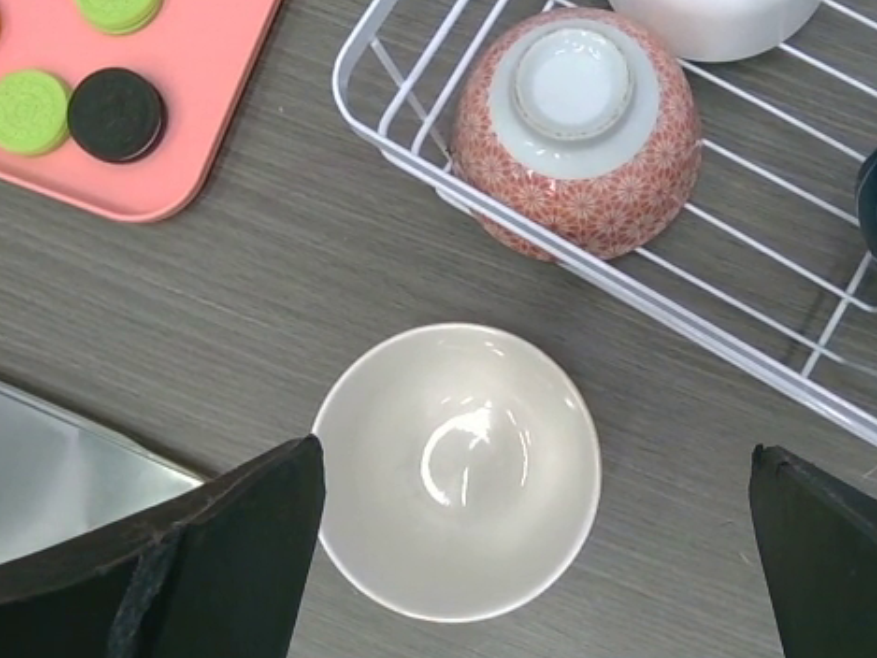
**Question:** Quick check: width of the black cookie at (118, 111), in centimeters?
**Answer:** 5.0 cm.

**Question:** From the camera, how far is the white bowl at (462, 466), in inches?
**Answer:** 13.4 in.

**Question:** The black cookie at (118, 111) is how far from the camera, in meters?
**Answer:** 0.358 m.

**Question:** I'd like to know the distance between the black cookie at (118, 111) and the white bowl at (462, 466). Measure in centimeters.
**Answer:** 24.4 cm.

